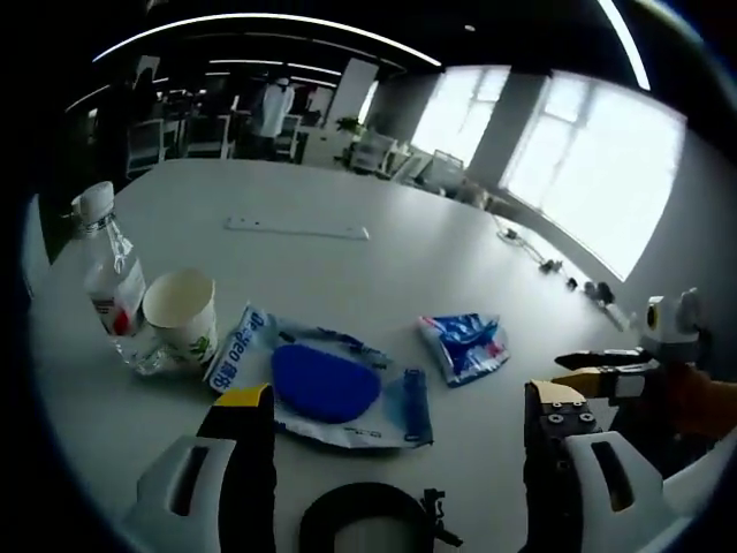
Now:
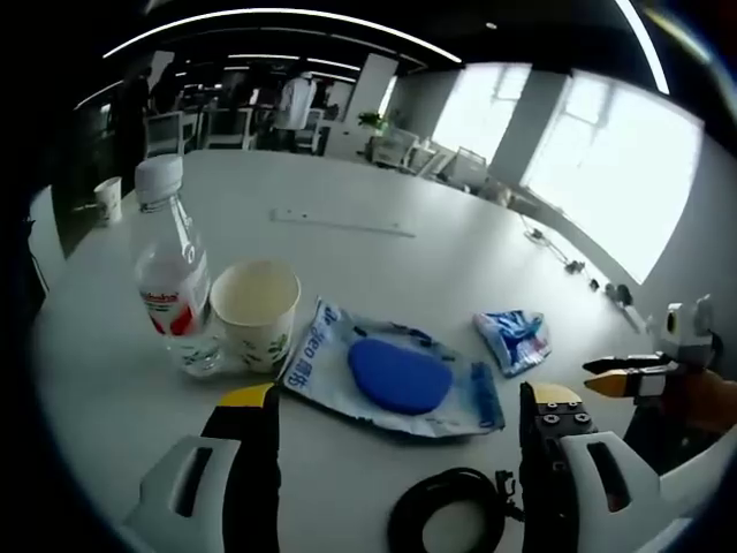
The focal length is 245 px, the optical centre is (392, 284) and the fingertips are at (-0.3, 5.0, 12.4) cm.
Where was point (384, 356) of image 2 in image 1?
[307, 362]
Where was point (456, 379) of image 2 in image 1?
[385, 388]
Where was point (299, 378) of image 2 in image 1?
[223, 379]
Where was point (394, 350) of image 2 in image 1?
[318, 356]
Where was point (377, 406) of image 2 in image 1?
[295, 411]
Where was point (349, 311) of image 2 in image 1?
[277, 316]
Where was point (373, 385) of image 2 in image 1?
[292, 390]
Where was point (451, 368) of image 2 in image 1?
[381, 376]
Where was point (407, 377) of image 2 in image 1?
[328, 383]
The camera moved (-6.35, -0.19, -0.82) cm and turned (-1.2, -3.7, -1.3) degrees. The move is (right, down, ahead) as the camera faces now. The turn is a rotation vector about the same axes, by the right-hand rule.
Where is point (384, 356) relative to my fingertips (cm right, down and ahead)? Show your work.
In image 1: (307, 362)
Lens distortion: too large to triangulate
Estimated depth ≈ 23.8 cm
Right of the camera ≈ -0.8 cm
Down from the camera ≈ 7.2 cm
Offset = (right, down, depth) − fingertips = (-0.8, 7.2, 23.8) − (-0.3, 5.0, 12.4) = (-0.5, 2.2, 11.4) cm
Between the fingers? no
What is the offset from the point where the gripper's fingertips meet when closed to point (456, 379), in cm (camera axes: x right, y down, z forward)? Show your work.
In image 1: (385, 388)
Lens distortion: too large to triangulate
Estimated depth ≈ 24.7 cm
Right of the camera ≈ 7.0 cm
Down from the camera ≈ 10.4 cm
Offset = (right, down, depth) − fingertips = (7.0, 10.4, 24.7) − (-0.3, 5.0, 12.4) = (7.3, 5.4, 12.3) cm
Between the fingers? no
